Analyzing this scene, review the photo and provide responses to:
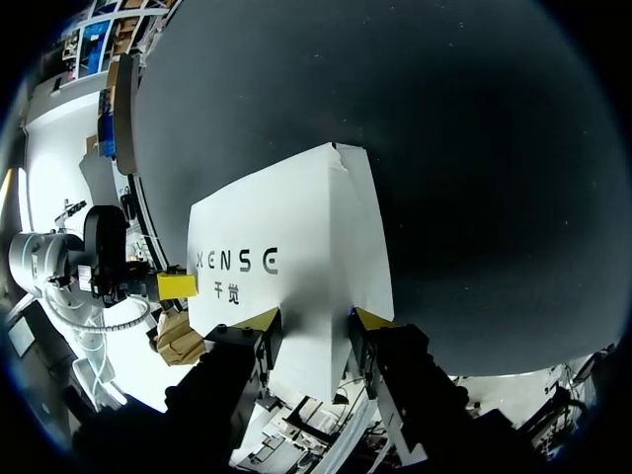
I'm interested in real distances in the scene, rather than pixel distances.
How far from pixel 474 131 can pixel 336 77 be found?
0.097m

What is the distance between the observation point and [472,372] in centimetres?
13.4

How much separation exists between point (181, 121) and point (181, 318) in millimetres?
2211

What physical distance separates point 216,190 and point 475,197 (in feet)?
0.875

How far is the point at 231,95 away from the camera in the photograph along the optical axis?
166 mm

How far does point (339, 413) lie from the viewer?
5.896 ft

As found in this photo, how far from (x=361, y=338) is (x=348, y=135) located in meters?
0.123

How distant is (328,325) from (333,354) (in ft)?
0.058

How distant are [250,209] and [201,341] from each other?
2397mm

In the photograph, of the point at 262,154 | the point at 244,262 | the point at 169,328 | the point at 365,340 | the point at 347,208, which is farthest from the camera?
the point at 169,328

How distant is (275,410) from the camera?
3.453m

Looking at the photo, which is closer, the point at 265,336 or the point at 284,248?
the point at 265,336

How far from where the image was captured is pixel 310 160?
0.109m

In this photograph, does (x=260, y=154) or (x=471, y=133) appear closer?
(x=471, y=133)

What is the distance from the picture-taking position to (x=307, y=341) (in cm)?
10.4

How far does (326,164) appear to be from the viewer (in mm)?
104

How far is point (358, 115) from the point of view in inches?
4.64

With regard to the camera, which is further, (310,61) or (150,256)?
(150,256)

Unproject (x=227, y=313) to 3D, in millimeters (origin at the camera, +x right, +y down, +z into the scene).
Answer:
(-74, 62, 150)

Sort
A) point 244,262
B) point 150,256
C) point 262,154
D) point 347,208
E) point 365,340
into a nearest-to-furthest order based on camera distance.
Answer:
point 365,340 < point 347,208 < point 244,262 < point 262,154 < point 150,256

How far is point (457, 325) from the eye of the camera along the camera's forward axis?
0.132 metres

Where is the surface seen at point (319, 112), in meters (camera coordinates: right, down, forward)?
(0.001, -0.091, 0.131)

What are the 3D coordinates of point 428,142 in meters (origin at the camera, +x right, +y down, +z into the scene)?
(0.066, -0.057, 0.102)
